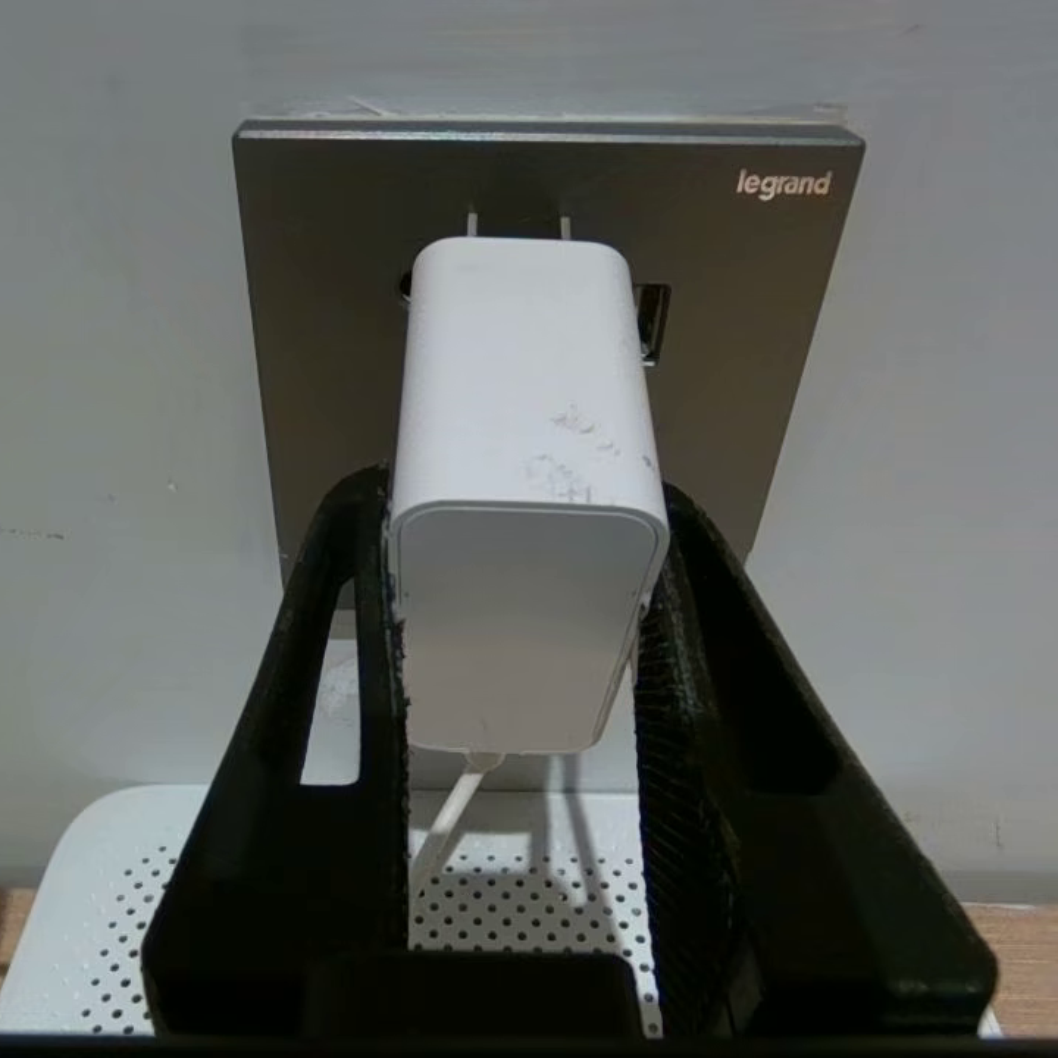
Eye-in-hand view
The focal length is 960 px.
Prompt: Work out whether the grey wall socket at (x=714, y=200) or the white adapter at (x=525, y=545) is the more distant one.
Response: The grey wall socket is more distant.

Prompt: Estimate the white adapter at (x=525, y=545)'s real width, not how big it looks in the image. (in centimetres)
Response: Approximately 2.9 cm.

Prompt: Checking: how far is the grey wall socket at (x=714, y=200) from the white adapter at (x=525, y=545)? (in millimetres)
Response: I get 62 mm.

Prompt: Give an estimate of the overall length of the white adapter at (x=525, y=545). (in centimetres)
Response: Around 6.9 cm long.

